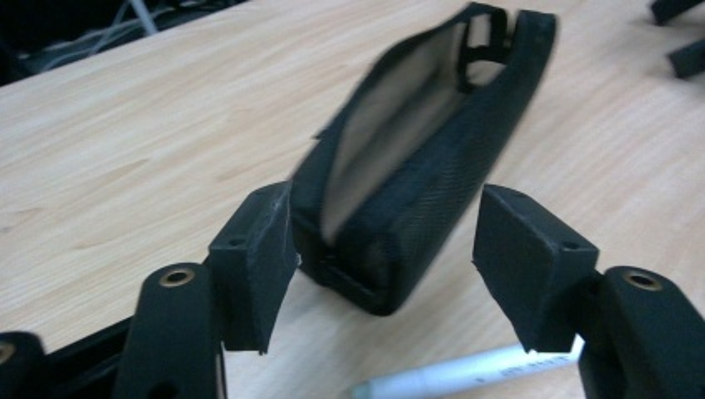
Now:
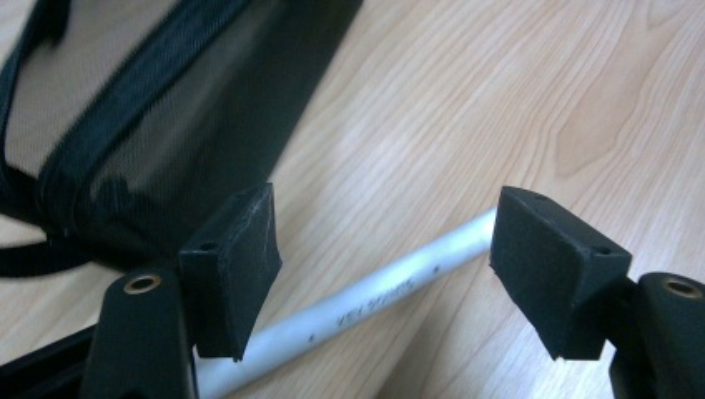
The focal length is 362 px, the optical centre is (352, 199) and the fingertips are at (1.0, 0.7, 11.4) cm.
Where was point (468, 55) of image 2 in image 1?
[623, 167]
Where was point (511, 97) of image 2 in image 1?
[662, 214]
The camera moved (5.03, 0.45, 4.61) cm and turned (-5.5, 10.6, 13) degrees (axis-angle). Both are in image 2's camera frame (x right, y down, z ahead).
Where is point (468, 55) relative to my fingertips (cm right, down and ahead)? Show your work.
Same point in image 1: (623, 167)
Lens distortion: small
With the camera's turn undone = (623, 167) rotated by (5.5, -10.6, -13) degrees = (519, 89)
Disparity in x = 519 - 468 = 51 px
Pixels from centre = 519 - 352 = 167 px
Depth = (focal length · move right - pixels from centre · move ahead) / disparity = (362 · 5.03 - 167 · 4.61) / 51 = (1820.86 - 769.87) / 51 = 1050.99 / 51 = 20.6 cm
Right of the camera = (x - centre x) · depth / focal length = (468 - 352) · 20.6 / 362 = 6.6 cm
Down from the camera = (y - centre y) · depth / focal length = (55 - 199) · 20.6 / 362 = -8.2 cm
Offset = (right, down, depth) - fingertips = (6.6, -8.2, 20.6) - (1.0, 0.7, 11.4) = (5.6, -8.9, 9.2) cm
Would closing now pinch that exact spot? no
